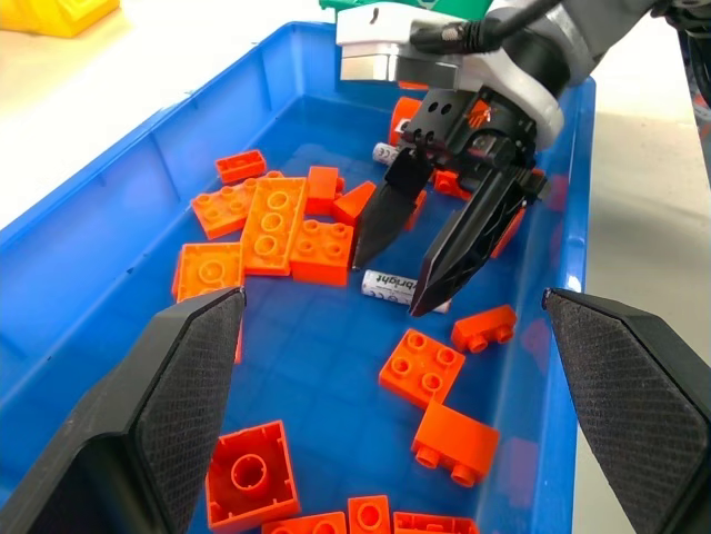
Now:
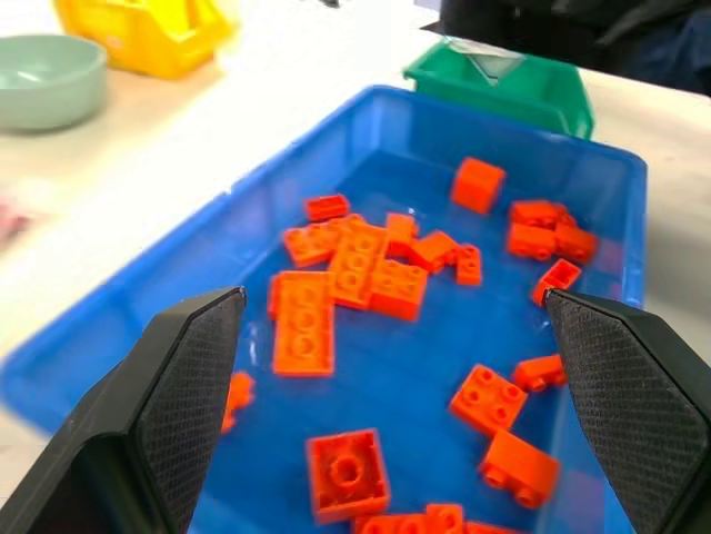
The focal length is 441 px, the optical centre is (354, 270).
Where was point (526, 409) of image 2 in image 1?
[462, 375]
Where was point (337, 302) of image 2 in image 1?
[250, 272]
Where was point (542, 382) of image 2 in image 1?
[482, 341]
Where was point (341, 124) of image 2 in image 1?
[251, 67]
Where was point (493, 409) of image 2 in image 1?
[425, 379]
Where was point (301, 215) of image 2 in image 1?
[213, 178]
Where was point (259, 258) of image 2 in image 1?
[162, 231]
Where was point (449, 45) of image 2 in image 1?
out of view
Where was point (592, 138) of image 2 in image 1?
hidden
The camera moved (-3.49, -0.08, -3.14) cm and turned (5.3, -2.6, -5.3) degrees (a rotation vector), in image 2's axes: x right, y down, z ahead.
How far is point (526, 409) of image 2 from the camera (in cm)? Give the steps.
In image 1: (462, 375)
Lens distortion: small
Corrected for the turn = (462, 375) rotated by (-5.3, 2.6, 5.3) degrees = (474, 432)
Shift in x = 474 − 526 = -52 px
Pixels from centre = 474 − 354 = 120 px
Depth = (focal length × move right − pixels from centre × move ahead) ÷ shift = (441 × (-3.49) − 120 × (-3.14)) ÷ (-52) = (-1539.09 − (-376.8)) ÷ (-52) = -1162.29 ÷ (-52) = 22.4 cm
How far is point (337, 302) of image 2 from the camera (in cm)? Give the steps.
In image 1: (250, 272)
Lens distortion: small
Corrected for the turn = (250, 272) rotated by (-5.3, 2.6, 5.3) degrees = (269, 304)
Shift in x = 269 − 337 = -68 px
Pixels from centre = 269 − 354 = -85 px
Depth = (focal length × move right − pixels from centre × move ahead) ÷ shift = (441 × (-3.49) − (-85) × (-3.14)) ÷ (-68) = (-1539.09 − 266.9) ÷ (-68) = -1805.99 ÷ (-68) = 26.6 cm
